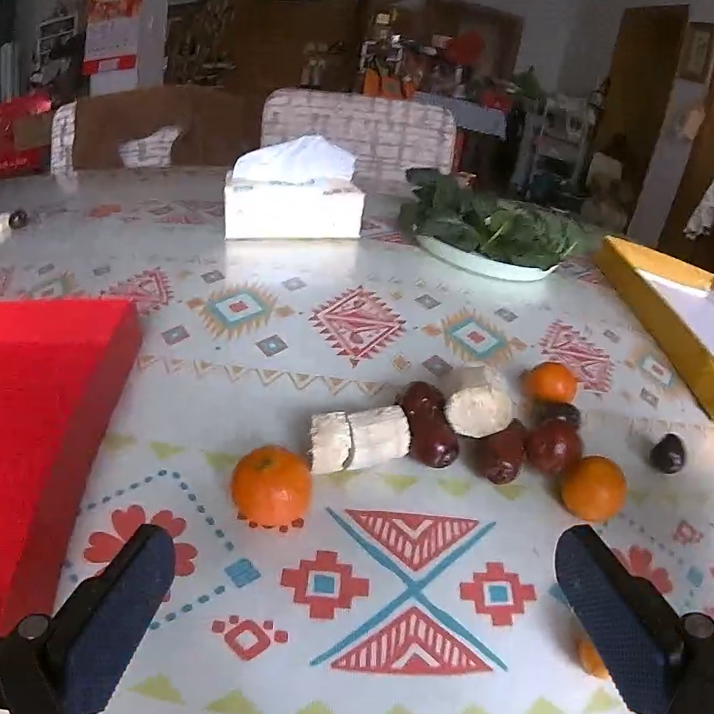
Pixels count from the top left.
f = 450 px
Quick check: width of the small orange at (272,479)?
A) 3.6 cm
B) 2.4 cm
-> A
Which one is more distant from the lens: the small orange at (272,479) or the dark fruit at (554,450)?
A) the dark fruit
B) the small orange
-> A
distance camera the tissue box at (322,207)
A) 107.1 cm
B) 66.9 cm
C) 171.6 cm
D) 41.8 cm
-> D
